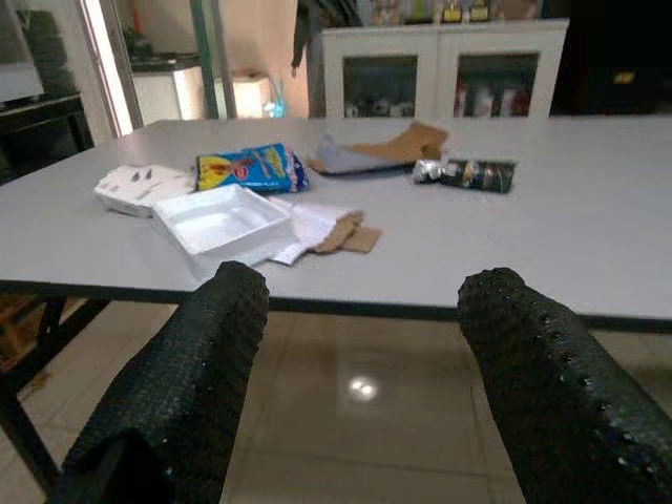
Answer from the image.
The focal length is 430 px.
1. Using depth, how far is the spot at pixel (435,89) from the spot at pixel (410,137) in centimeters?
69.2 centimetres
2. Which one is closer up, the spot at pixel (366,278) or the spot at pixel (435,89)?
the spot at pixel (366,278)
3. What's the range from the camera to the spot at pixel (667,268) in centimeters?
35.8 centimetres
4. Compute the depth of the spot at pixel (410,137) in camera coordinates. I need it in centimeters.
70.3 centimetres
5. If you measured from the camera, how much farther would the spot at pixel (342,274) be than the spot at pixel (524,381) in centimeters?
30.1 centimetres
